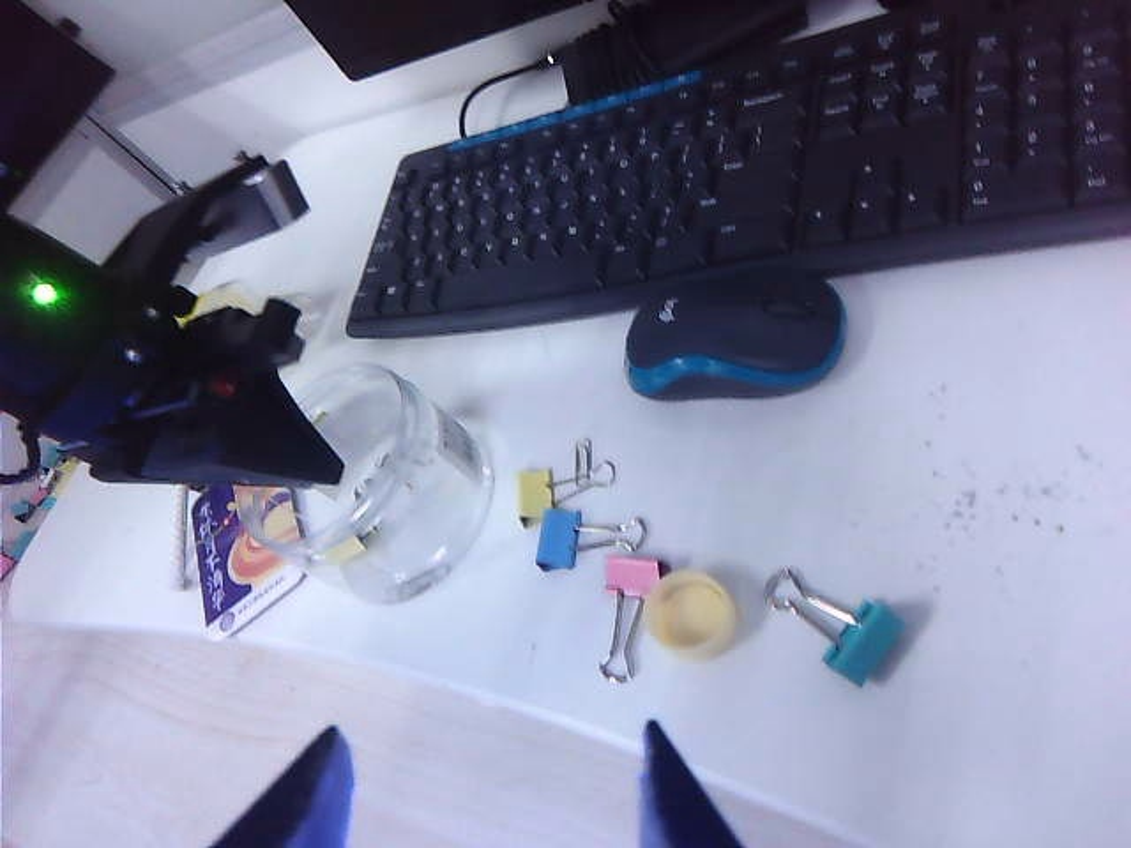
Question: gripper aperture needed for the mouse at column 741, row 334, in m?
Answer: approx. 0.050 metres

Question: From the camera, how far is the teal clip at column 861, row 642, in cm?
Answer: approx. 26.1 centimetres

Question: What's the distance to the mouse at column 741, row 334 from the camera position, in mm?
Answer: approx. 329 millimetres

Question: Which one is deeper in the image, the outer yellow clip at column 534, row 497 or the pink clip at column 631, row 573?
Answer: the outer yellow clip

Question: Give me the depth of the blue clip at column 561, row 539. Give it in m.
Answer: approx. 0.350 metres

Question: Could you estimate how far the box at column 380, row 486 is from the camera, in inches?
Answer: approx. 13.8 inches

